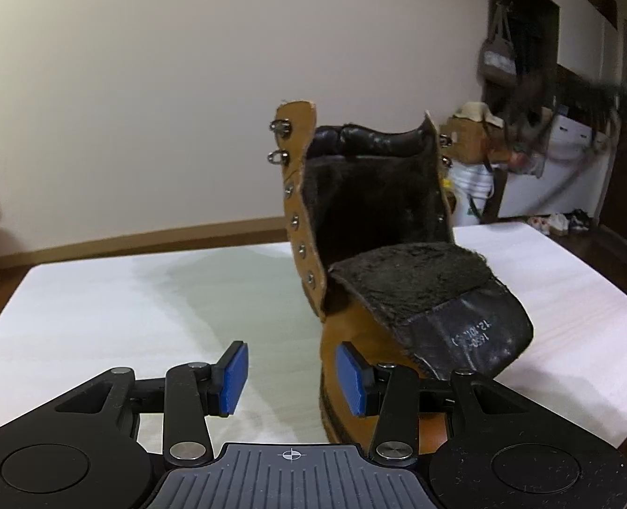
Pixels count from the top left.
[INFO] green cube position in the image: not in view
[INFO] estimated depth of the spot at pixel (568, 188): 2.37 m
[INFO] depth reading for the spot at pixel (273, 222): 2.00 m
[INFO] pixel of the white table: (101, 310)
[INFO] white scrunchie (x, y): no white scrunchie in view
